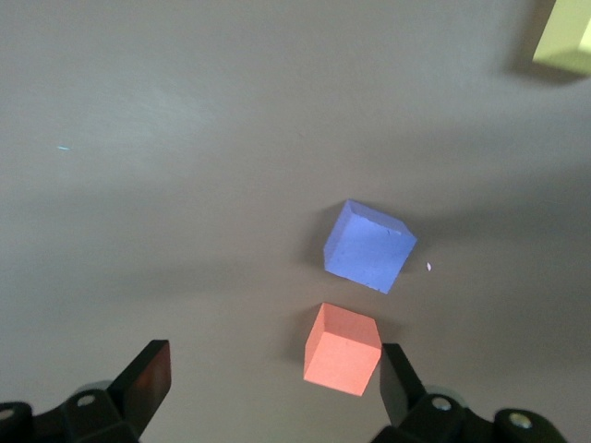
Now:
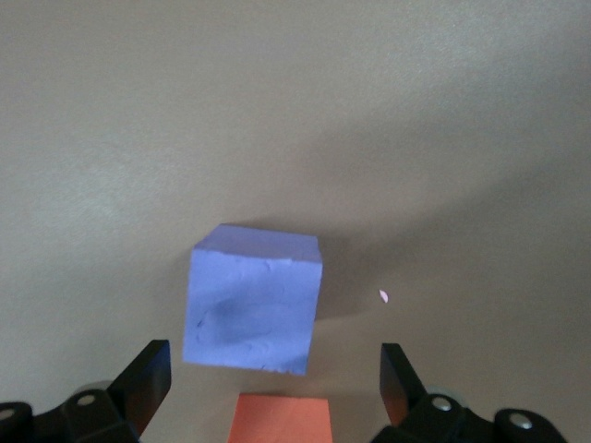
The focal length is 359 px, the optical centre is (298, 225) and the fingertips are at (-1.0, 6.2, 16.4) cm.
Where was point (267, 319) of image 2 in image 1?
[378, 259]
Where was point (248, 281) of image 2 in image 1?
[376, 237]
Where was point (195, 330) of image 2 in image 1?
[338, 255]
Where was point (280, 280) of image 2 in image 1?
[392, 241]
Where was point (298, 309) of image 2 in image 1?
[396, 259]
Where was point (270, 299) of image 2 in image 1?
[383, 249]
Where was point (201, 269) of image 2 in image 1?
[353, 224]
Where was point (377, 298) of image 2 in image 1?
[424, 266]
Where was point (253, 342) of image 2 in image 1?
[366, 270]
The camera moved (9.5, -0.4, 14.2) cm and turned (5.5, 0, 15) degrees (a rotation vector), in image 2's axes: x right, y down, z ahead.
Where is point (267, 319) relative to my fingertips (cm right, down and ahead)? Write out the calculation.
Same point in image 1: (378, 259)
Lens distortion: small
With the camera's turn undone = (378, 259) rotated by (-5.5, 0, -15) degrees = (390, 272)
Parallax in x = 390 − 267 = 123 px
Pixels from centre = 390 − 298 = 92 px
Depth = (focal length × move right − pixels from centre × move ahead) ÷ parallax = (359 × 9.5 − 92 × 14.2) ÷ 123 = (3410.5 − 1306.4) ÷ 123 = 2104.1 ÷ 123 = 17.1 cm
Right of the camera = (x − centre x) × depth ÷ focal length = (267 − 298) × 17.1 ÷ 359 = -1.5 cm
Down from the camera = (y − centre y) × depth ÷ focal length = (319 − 225) × 17.1 ÷ 359 = 4.5 cm
From the fingertips = (right, down, depth) − fingertips = (-1.5, 4.5, 17.1) − (-1.0, 6.2, 16.4) = (-0.5, -1.7, 0.7) cm
If I closed now, would that point be between the fingertips? maybe
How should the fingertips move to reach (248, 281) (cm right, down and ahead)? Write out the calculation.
Same point in image 1: (376, 237)
Lens distortion: small
With the camera's turn undone = (376, 237) rotated by (-5.5, 0, -15) degrees = (381, 251)
Parallax in x = 381 − 248 = 133 px
Pixels from centre = 381 − 298 = 83 px
Depth = (focal length × move right − pixels from centre × move ahead) ÷ parallax = (359 × 9.5 − 83 × 14.2) ÷ 133 = (3410.5 − 1178.6) ÷ 133 = 2231.9 ÷ 133 = 16.8 cm
Right of the camera = (x − centre x) × depth ÷ focal length = (248 − 298) × 16.8 ÷ 359 = -2.3 cm
Down from the camera = (y − centre y) × depth ÷ focal length = (281 − 225) × 16.8 ÷ 359 = 2.6 cm
From the fingertips = (right, down, depth) − fingertips = (-2.3, 2.6, 16.8) − (-1.0, 6.2, 16.4) = (-1.3, -3.6, 0.4) cm
If I closed now, would that point be between the fingertips? no
